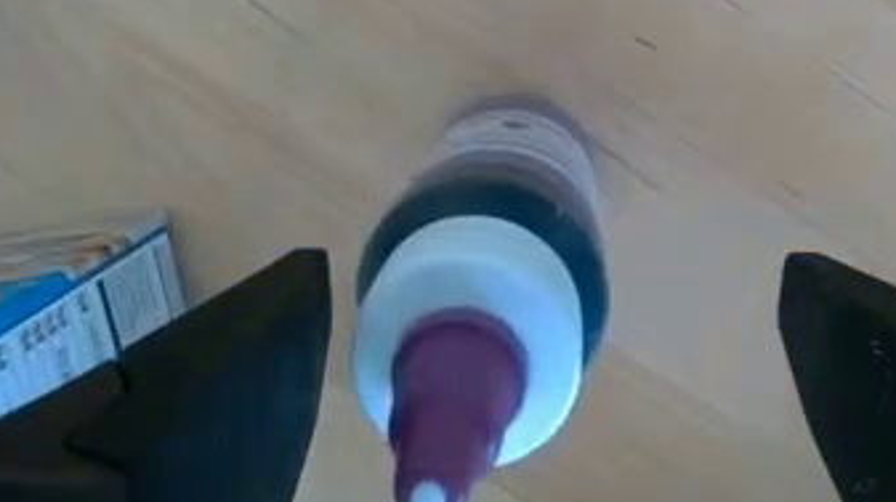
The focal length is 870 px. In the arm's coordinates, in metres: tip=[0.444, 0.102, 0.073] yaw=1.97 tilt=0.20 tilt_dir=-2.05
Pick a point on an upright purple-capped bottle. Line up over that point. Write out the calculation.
Upright purple-capped bottle: at (474, 309)
Spot straight below the gripper: (565, 291)
Offset right in the image ~ -0.009 m
Offset up in the image ~ 0.002 m
Image right, in the arm's axes = (cos(yaw), sin(yaw)) = (cos(1.97), sin(1.97)) = (-0.389, 0.921)
Image up, in the arm's axes = (-sin(yaw), cos(yaw)) = (-0.921, -0.389)
Move = offset right * image right + offset up * image up = -0.009 * (-0.389, 0.921) + 0.002 * (-0.921, -0.389) = (0.002, -0.009) m
New position = tip + move = (0.444, 0.102) + (0.002, -0.009) = (0.446, 0.093) m
Distance to move = sqrt(0.002**2 + (-0.009)**2) = 0.009 m
Lined up to begin with (within 0.02 m)? 0.009 < 0.02, so yes
